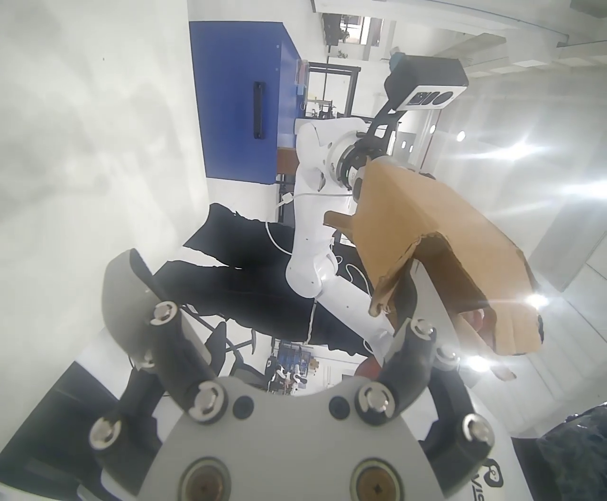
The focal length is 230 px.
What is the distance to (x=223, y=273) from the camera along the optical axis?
893 mm

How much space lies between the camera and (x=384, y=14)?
4.180 m

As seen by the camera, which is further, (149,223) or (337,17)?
(337,17)

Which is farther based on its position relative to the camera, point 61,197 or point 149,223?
point 149,223

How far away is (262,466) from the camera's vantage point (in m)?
0.047

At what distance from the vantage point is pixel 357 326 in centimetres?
52.8

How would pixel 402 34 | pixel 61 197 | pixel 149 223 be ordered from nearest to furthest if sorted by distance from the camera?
pixel 61 197
pixel 149 223
pixel 402 34

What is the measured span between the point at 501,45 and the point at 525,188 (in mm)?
2870

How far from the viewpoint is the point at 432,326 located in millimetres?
82

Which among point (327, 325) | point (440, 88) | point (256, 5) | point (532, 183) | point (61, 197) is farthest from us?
point (532, 183)

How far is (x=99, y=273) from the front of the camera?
0.312m

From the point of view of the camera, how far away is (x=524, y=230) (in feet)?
12.308

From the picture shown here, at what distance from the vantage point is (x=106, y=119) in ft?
0.940

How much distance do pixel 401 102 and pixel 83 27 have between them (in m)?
0.362

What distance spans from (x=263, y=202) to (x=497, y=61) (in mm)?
5316

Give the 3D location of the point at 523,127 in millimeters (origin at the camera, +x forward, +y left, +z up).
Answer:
(3758, -4143, 2226)

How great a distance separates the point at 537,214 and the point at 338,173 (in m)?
5.210

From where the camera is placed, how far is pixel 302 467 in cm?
4.8

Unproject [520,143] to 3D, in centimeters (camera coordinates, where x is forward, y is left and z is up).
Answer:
(382.3, -411.8, 195.4)

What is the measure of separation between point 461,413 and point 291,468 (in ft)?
0.191

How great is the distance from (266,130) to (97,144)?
0.444 meters

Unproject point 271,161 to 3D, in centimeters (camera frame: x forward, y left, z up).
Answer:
(68.1, 7.2, 27.0)

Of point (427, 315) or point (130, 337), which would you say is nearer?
point (130, 337)
